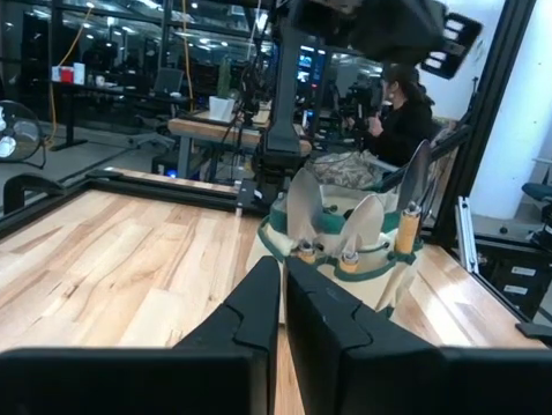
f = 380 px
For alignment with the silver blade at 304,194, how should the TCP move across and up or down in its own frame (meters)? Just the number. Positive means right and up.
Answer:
0.043, -0.054
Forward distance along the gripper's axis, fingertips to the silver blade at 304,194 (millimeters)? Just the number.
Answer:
251
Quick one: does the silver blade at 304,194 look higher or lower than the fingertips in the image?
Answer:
higher
